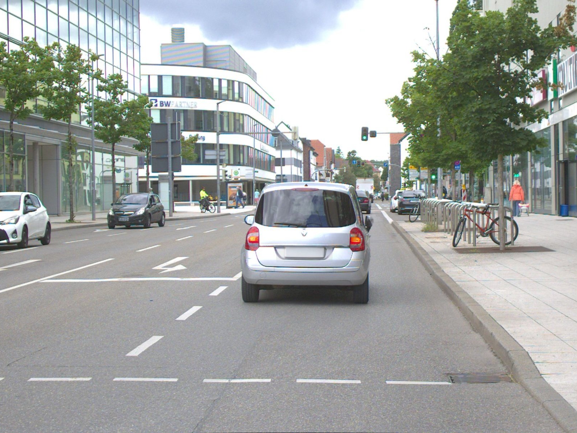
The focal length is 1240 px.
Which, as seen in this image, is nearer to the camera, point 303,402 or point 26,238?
point 303,402

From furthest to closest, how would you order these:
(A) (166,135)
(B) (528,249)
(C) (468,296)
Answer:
1. (A) (166,135)
2. (B) (528,249)
3. (C) (468,296)

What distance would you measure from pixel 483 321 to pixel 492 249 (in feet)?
40.0

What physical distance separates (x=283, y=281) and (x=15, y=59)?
1296 inches

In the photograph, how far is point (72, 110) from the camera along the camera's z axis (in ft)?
184

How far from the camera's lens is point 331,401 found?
28.1ft

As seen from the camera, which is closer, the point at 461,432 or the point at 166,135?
the point at 461,432

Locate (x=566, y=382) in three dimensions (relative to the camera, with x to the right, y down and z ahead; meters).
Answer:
(2.09, 1.24, 9.29)

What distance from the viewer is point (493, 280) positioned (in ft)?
59.0

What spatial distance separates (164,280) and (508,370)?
945 centimetres

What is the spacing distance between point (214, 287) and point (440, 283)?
357 centimetres

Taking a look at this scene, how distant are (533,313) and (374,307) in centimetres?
238

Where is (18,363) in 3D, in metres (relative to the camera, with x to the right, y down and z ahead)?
(-2.28, 1.23, 10.42)

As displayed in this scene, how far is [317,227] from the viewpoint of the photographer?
49.8 feet

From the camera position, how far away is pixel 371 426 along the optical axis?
788cm

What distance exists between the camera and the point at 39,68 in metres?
45.0

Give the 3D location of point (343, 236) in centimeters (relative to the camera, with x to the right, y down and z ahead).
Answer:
(67, 24, 1514)

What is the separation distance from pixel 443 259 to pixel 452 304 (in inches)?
277

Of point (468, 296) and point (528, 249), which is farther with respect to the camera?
point (528, 249)

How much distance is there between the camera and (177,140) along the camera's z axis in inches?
2781

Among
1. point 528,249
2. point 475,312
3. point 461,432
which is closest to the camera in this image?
point 461,432

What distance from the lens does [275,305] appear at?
15362mm

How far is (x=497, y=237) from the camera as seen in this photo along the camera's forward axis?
29994mm
